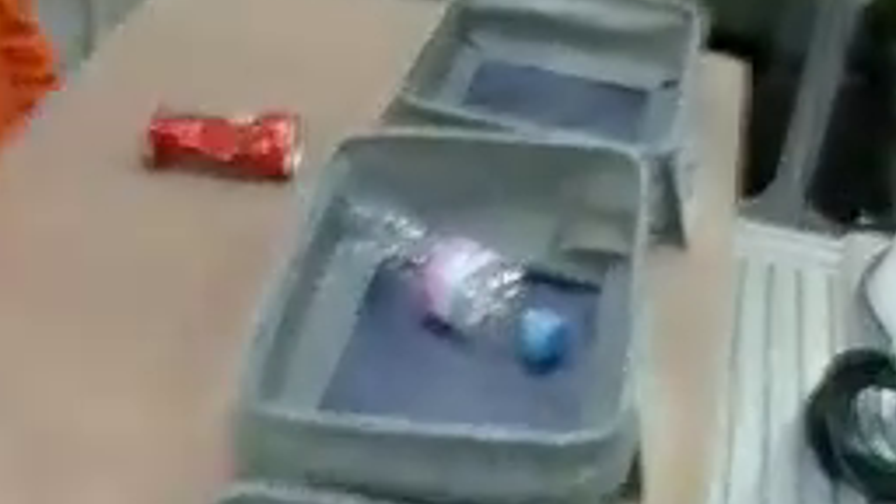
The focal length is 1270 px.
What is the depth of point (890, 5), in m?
2.44
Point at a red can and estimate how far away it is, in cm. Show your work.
Position in the image: (250, 145)
Edges: (148, 147), (299, 147)
Span in pixels = 299 - 148 = 151 px
True span: about 12.0 cm
Depth = focal length * true span / span in pixels = 1270 * 12.0 / 151 = 100.9 cm
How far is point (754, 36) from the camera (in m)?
2.64
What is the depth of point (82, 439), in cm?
75.8
